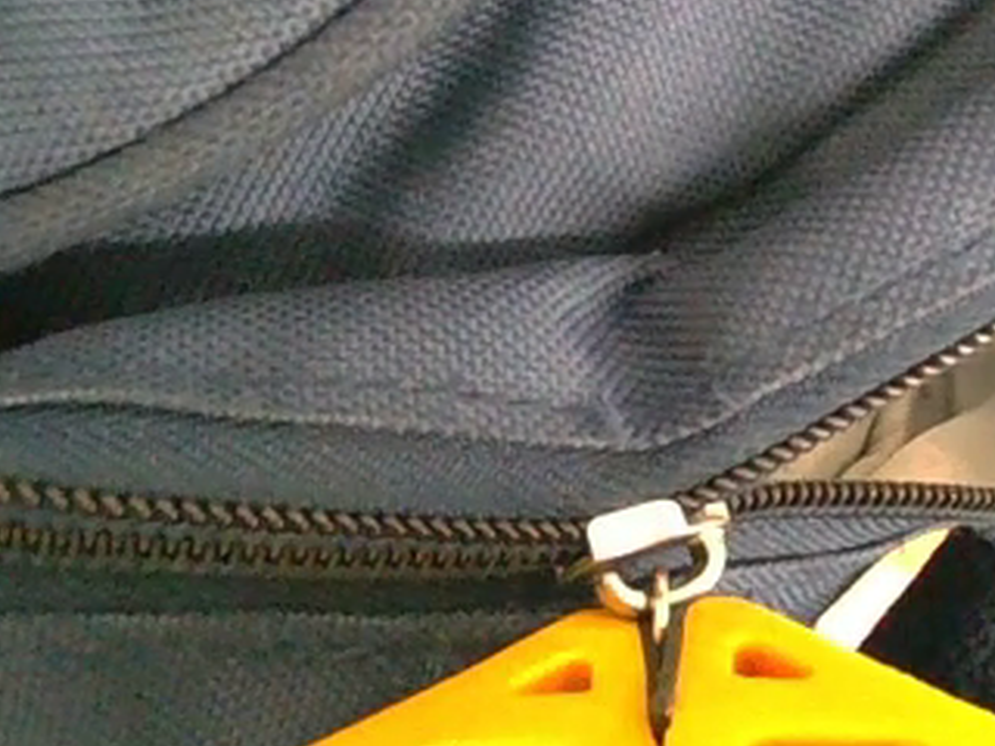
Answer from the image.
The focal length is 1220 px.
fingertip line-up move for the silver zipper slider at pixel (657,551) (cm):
right 0.0; up 0.5
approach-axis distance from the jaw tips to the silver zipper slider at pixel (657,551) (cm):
0.7
